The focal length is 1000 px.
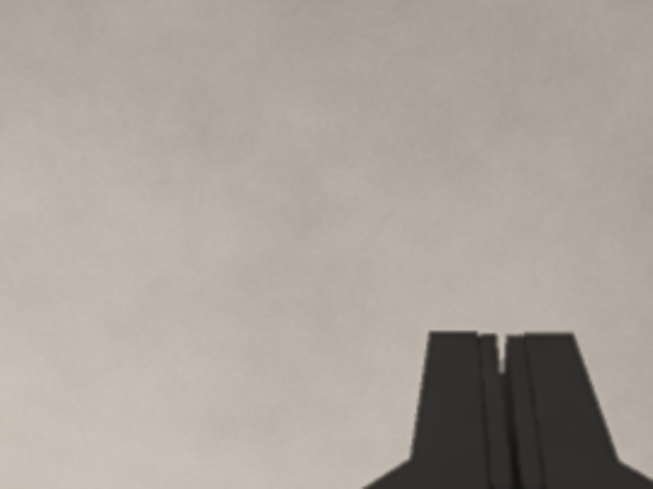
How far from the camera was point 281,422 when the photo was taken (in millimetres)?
192

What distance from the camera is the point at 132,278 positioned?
0.18 meters

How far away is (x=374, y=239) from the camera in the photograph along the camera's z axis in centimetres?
16.7

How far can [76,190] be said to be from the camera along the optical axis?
0.549ft

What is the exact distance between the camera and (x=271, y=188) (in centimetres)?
16.3

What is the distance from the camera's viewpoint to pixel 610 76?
0.480 feet

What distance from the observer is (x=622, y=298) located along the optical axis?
0.17 metres

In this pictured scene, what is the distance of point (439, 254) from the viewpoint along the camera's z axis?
6.57 inches
